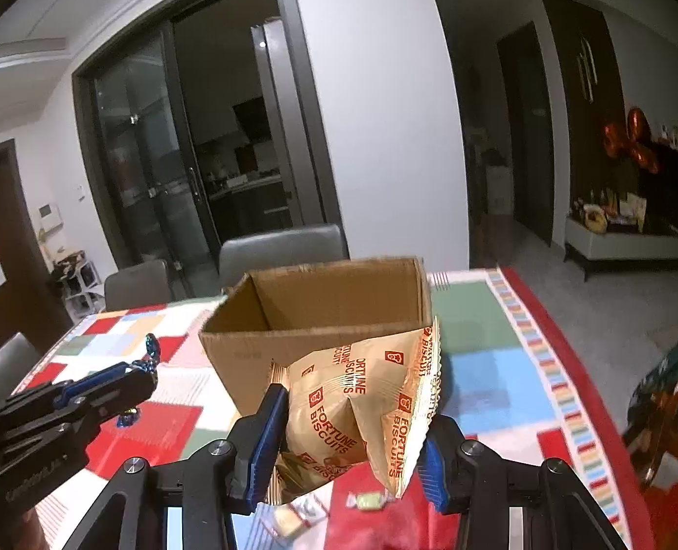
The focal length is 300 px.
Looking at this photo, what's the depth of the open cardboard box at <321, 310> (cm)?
That's 40.9 centimetres.
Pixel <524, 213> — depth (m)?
Roughly 2.762 metres.
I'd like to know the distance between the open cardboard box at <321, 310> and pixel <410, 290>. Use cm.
They're about 12.3 centimetres apart.
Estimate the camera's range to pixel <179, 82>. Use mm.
That's 1215 millimetres.
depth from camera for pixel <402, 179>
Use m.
1.269 metres or so.
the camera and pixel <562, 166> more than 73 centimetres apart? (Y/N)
Y
